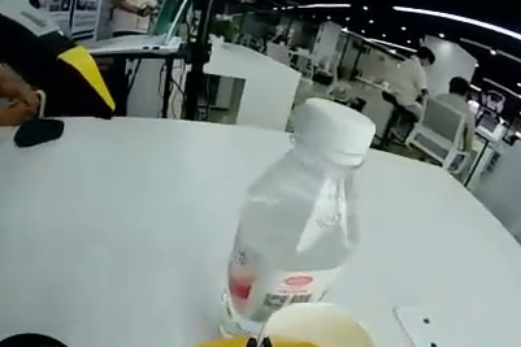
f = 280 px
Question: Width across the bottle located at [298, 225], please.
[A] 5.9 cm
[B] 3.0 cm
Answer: A

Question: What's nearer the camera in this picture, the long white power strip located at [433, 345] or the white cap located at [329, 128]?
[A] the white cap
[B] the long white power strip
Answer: A

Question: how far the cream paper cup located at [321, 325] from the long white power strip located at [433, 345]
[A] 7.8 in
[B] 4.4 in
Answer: A

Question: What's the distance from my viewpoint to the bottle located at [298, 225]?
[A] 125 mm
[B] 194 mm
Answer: A

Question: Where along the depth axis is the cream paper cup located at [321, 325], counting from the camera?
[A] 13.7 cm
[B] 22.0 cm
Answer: A

